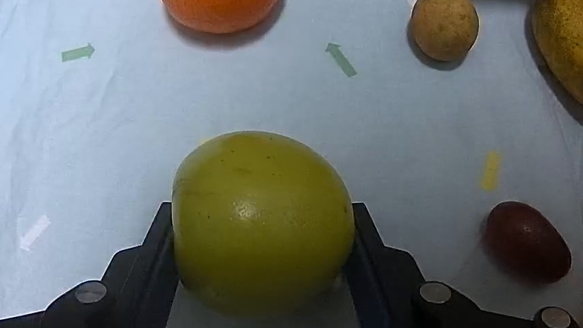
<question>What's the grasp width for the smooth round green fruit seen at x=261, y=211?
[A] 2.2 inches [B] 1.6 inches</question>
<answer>[B] 1.6 inches</answer>
